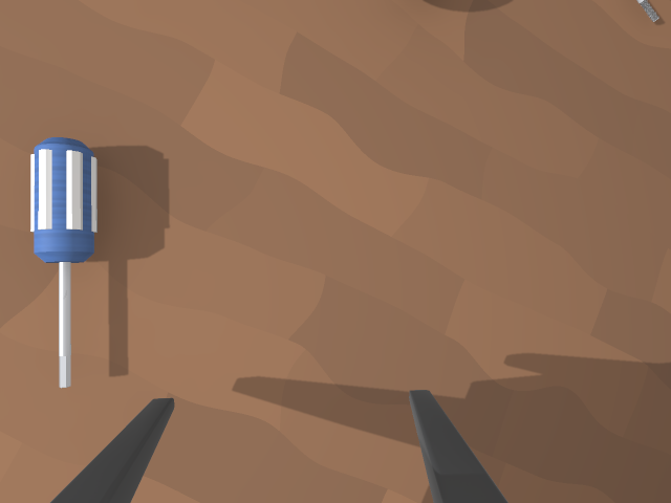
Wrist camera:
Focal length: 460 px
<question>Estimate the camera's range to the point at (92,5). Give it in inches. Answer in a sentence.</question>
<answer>Relative to the camera, the point at (92,5) sits at a depth of 6.6 inches.</answer>
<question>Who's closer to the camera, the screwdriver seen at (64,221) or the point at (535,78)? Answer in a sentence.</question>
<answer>When the screwdriver seen at (64,221) and the point at (535,78) are compared by distance to the camera, the closer is the screwdriver seen at (64,221).</answer>
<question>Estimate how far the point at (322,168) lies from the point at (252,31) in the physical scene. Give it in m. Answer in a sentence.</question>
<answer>The direct distance between the point at (252,31) and the point at (322,168) works out to 0.059 metres.</answer>
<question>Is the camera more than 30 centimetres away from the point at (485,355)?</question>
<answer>no</answer>
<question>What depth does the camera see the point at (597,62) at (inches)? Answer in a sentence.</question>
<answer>Seen from the camera, the point at (597,62) lies at a depth of 8.3 inches.</answer>
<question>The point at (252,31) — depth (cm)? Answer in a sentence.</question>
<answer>The range from the camera to the point at (252,31) is 17.9 centimetres.</answer>
